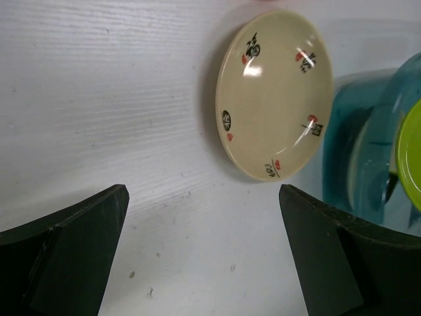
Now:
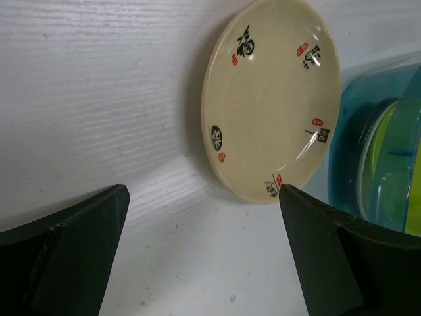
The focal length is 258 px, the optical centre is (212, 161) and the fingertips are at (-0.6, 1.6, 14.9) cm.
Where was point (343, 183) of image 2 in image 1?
[336, 178]
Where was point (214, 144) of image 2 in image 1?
[224, 125]
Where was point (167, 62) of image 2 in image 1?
[191, 57]
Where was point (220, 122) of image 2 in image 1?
[230, 109]
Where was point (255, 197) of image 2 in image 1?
[256, 174]
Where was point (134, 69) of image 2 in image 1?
[167, 60]
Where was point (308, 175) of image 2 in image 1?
[303, 162]
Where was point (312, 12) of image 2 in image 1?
[309, 25]
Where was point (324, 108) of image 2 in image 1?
[318, 106]
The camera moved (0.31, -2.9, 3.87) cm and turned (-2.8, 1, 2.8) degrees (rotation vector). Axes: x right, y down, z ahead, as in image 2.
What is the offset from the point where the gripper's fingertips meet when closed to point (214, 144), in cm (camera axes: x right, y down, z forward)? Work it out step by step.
In image 1: (224, 125)
Lens distortion: small
With the camera's turn undone = (224, 125) rotated by (2.8, -1, -2.8) degrees = (217, 112)
Disparity in y = 112 − 144 = -32 px
Pixels from centre = 112 − 161 = -49 px
Depth = (focal length × move down − pixels from centre × move ahead) ÷ disparity = (258 × (-2.9) − (-49) × 3.87) ÷ (-32) = (-748.2 − (-189.63)) ÷ (-32) = -558.57 ÷ (-32) = 17.5 cm
Right of the camera = (x − centre x) × depth ÷ focal length = (214 − 212) × 17.5 ÷ 258 = 0.1 cm
Down from the camera = (y − centre y) × depth ÷ focal length = (144 − 161) × 17.5 ÷ 258 = -1.2 cm
Offset = (right, down, depth) − fingertips = (0.1, -1.2, 17.5) − (-0.6, 1.6, 14.9) = (0.7, -2.8, 2.6) cm
Between the fingers? no
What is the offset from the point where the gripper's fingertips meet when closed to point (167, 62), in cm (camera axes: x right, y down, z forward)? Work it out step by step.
In image 1: (191, 57)
Lens distortion: small
With the camera's turn undone = (191, 57) rotated by (2.8, -1, -2.8) degrees = (180, 43)
Disparity in y = 43 − 62 = -19 px
Pixels from centre = 43 − 161 = -118 px
Depth = (focal length × move down − pixels from centre × move ahead) ÷ disparity = (258 × (-2.9) − (-118) × 3.87) ÷ (-19) = (-748.2 − (-456.66)) ÷ (-19) = -291.54 ÷ (-19) = 15.3 cm
Right of the camera = (x − centre x) × depth ÷ focal length = (167 − 212) × 15.3 ÷ 258 = -2.7 cm
Down from the camera = (y − centre y) × depth ÷ focal length = (62 − 161) × 15.3 ÷ 258 = -5.9 cm
Offset = (right, down, depth) − fingertips = (-2.7, -5.9, 15.3) − (-0.6, 1.6, 14.9) = (-2.1, -7.5, 0.4) cm
Between the fingers? no
